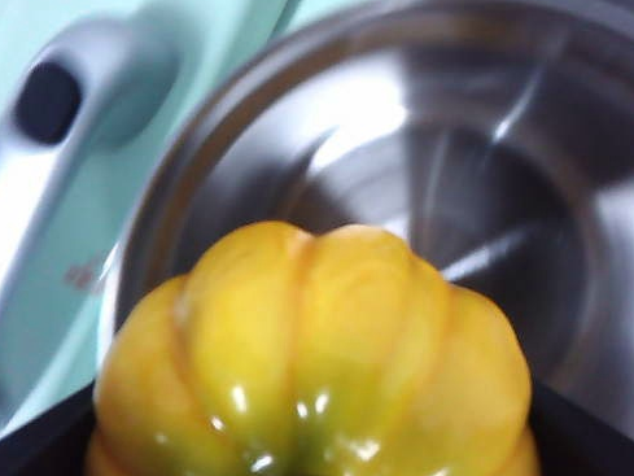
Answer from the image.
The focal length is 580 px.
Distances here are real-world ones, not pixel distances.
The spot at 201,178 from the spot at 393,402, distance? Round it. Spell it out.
Twelve centimetres.

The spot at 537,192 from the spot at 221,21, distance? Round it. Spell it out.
Twelve centimetres.

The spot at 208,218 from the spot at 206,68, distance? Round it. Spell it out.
Five centimetres.

